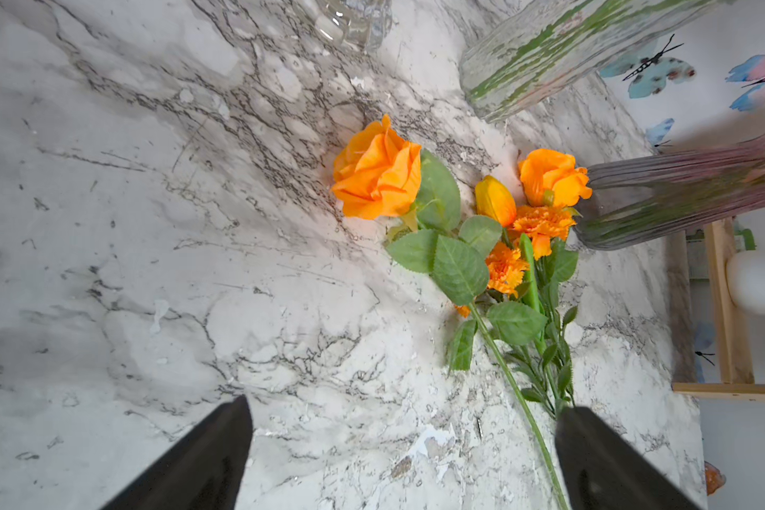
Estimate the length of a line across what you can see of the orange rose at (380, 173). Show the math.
Physical span ≈ 5.9 cm
Edges: (344, 214), (408, 142)
Span in pixels = √((408 − 344)² + (214 − 142)²) = 96 px
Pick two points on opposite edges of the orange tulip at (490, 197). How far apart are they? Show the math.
Physical span ≈ 4.3 cm
Edges: (476, 186), (515, 219)
Span in pixels = √((515 − 476)² + (219 − 186)²) = 51 px
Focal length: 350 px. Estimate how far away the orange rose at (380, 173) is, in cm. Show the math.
Depth = focal length × physical span / span in pixels = 350 × 5.9 / 96 = 21.5 cm
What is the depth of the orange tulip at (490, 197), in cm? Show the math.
Depth = focal length × physical span / span in pixels = 350 × 4.3 / 51 = 29.5 cm
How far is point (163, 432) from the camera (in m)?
0.17
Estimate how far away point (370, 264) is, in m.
0.25
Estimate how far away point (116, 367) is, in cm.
16.0
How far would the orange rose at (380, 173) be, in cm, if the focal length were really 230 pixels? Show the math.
Depth = focal length × physical span / span in pixels = 230 × 5.9 / 96 = 14.1 cm
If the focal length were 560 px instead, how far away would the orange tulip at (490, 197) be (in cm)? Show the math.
Depth = focal length × physical span / span in pixels = 560 × 4.3 / 51 = 47.2 cm
